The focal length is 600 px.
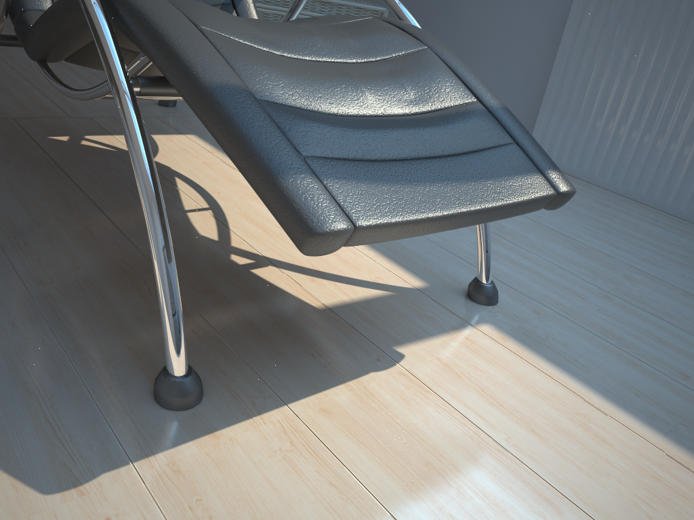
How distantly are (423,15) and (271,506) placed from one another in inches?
118

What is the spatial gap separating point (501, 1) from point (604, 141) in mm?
912

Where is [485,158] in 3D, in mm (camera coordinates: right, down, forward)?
(245, -180, 1061)

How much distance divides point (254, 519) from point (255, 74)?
0.63 metres

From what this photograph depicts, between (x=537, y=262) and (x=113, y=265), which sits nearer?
(x=113, y=265)

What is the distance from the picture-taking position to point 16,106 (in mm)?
2156

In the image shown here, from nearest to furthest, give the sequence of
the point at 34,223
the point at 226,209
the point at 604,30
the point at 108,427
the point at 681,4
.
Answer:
the point at 108,427
the point at 34,223
the point at 226,209
the point at 681,4
the point at 604,30

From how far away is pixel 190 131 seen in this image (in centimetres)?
225

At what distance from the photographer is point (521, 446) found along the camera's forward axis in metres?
0.96

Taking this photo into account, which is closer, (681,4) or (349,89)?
(349,89)

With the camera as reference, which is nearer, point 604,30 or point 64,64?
point 604,30

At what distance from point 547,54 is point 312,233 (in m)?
2.40

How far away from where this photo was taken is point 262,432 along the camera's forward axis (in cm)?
90

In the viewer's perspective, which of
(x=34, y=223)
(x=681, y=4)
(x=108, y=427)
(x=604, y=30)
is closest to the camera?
(x=108, y=427)

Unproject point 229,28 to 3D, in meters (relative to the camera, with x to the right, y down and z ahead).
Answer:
(-0.20, -0.39, 1.00)

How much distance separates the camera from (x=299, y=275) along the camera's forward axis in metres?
1.36

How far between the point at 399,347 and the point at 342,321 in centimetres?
13

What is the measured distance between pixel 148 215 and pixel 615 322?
109cm

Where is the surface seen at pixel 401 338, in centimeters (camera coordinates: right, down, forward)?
(11, 16, 119)

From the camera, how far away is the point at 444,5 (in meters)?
3.13

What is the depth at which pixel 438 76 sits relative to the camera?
119 centimetres

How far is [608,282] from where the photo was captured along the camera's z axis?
1626mm

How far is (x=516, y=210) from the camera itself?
1.02 m
